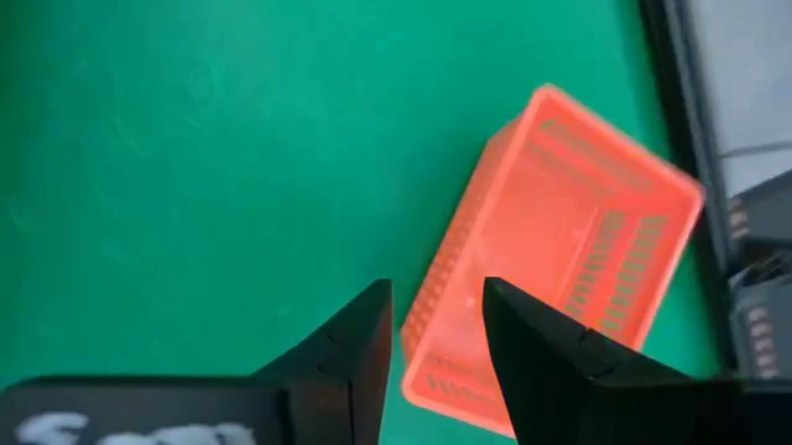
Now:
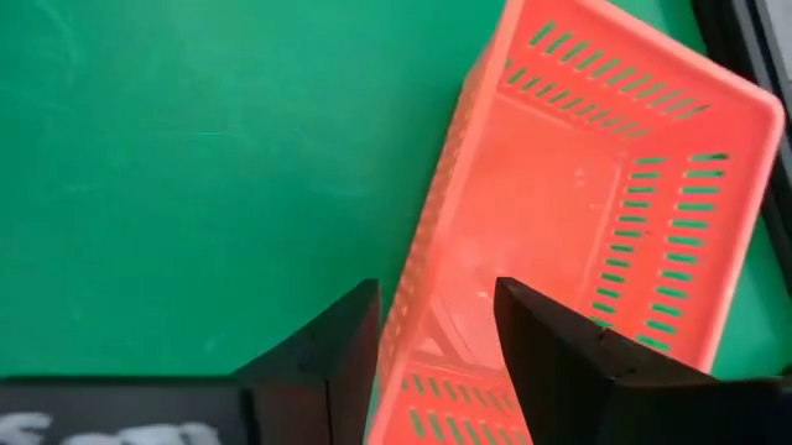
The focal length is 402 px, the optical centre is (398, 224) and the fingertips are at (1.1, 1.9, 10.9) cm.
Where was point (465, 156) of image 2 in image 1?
[489, 203]
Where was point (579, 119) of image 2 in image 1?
[571, 180]
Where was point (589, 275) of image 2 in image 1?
[565, 285]
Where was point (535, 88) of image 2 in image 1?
[543, 158]
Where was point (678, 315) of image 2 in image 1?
[622, 317]
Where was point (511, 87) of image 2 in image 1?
[527, 156]
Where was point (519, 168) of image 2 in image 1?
[523, 210]
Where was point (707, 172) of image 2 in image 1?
[648, 232]
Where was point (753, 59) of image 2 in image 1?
[697, 156]
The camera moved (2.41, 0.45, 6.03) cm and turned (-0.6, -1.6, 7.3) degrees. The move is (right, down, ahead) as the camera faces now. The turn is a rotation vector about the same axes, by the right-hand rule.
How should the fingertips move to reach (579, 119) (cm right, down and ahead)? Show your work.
In image 1: (571, 180)
Lens distortion: small
Corrected for the turn = (571, 180) rotated by (0.6, 1.6, -7.3) degrees = (577, 153)
Shift in y = 153 - 119 = 34 px
Pixels from centre = 153 - 224 = -71 px
Depth = (focal length * move down - pixels from centre * move ahead) / shift = (402 * 0.45 - (-71) * 6.03) / 34 = (180.9 - (-428.13)) / 34 = 609.03 / 34 = 17.9 cm
Right of the camera = (x - centre x) * depth / focal length = (579 - 398) * 17.9 / 402 = 8.1 cm
Down from the camera = (y - centre y) * depth / focal length = (119 - 224) * 17.9 / 402 = -4.7 cm
From the fingertips = (right, down, depth) - fingertips = (8.1, -4.7, 17.9) - (1.1, 1.9, 10.9) = (7.0, -6.6, 7.0) cm
Is that point where the fingertips would close? no
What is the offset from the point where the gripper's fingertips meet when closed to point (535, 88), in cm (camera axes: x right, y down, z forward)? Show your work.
In image 1: (543, 158)
Lens distortion: small
Corrected for the turn = (543, 158) rotated by (0.6, 1.6, -7.3) degrees = (546, 134)
Shift in y = 134 - 88 = 46 px
Pixels from centre = 134 - 224 = -90 px
Depth = (focal length * move down - pixels from centre * move ahead) / shift = (402 * 0.45 - (-90) * 6.03) / 46 = (180.9 - (-542.7)) / 46 = 723.6 / 46 = 15.7 cm
Right of the camera = (x - centre x) * depth / focal length = (535 - 398) * 15.7 / 402 = 5.4 cm
Down from the camera = (y - centre y) * depth / focal length = (88 - 224) * 15.7 / 402 = -5.3 cm
From the fingertips = (right, down, depth) - fingertips = (5.4, -5.3, 15.7) - (1.1, 1.9, 10.9) = (4.3, -7.2, 4.8) cm
Is that point where the fingertips would close? no
